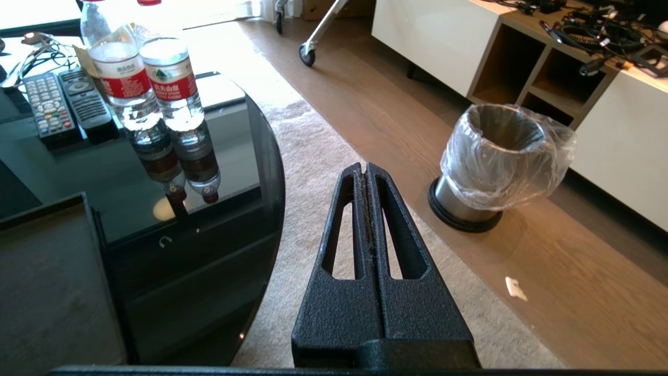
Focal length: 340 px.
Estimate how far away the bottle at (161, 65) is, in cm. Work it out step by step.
Actual span ≈ 5.8 cm
Endpoints: (146, 70), (189, 57)
Span in the image = √((189 - 146)² + (70 - 57)²) = 45 px
Distance from the camera = focal length × actual span / span in the image = 340 × 5.8 / 45 = 43.8 cm
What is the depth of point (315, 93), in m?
1.44
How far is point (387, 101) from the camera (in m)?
1.44
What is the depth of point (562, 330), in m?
0.82
